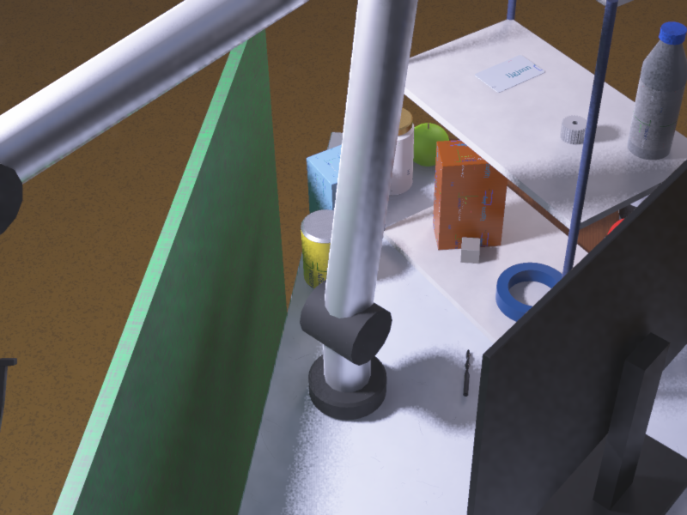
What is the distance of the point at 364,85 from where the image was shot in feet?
4.127

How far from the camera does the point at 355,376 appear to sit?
4.994ft

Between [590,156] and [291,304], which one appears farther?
[291,304]

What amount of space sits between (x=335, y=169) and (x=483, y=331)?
1.110 ft

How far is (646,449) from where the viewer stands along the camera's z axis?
149.5 cm

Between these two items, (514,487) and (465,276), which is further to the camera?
(465,276)

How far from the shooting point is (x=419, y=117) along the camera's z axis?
3.240m

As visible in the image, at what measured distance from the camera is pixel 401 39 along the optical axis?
4.023ft

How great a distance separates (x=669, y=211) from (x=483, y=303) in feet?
1.908

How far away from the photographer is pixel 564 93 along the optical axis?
1.551m

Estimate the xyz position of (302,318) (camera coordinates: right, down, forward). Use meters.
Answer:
(-0.054, 0.081, 1.483)

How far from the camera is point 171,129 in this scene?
322.0cm

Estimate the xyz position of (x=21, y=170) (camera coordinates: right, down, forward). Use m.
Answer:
(-0.301, -0.081, 1.050)

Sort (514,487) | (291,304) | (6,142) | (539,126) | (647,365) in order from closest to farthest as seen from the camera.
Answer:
(6,142) → (514,487) → (647,365) → (539,126) → (291,304)

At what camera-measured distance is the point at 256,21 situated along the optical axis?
3.633 ft

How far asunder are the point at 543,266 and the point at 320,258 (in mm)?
339

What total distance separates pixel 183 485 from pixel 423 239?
0.538 metres

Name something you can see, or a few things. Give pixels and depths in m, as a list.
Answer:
- bottle (659,95): 1.374 m
- block (470,250): 1.735 m
